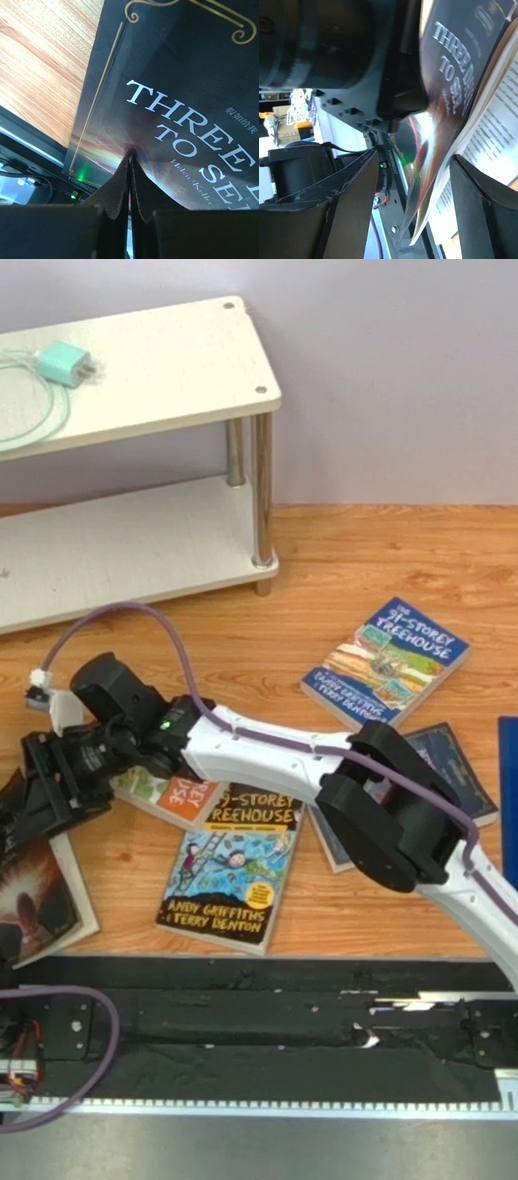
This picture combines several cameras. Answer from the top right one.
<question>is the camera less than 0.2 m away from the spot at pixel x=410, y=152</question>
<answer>No</answer>
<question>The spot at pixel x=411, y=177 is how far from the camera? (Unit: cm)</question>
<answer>27.5</answer>
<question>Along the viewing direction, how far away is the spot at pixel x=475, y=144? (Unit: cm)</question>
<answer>18.3</answer>
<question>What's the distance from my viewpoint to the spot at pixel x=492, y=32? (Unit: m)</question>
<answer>0.142</answer>
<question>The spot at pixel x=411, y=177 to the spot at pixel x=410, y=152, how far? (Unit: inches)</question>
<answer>1.2</answer>
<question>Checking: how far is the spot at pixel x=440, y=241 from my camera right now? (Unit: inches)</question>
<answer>9.9</answer>
